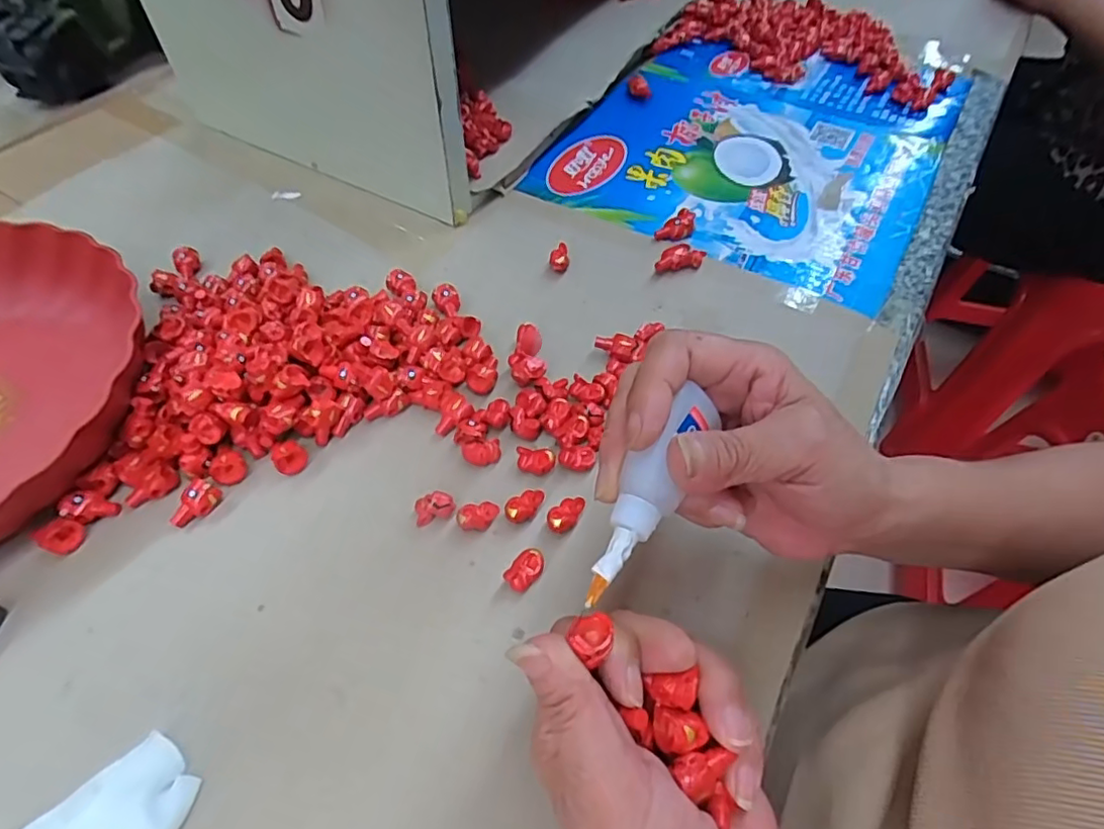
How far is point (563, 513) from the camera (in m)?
0.308
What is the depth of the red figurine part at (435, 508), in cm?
31.7
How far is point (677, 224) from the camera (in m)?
0.452
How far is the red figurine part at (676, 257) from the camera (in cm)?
43.4
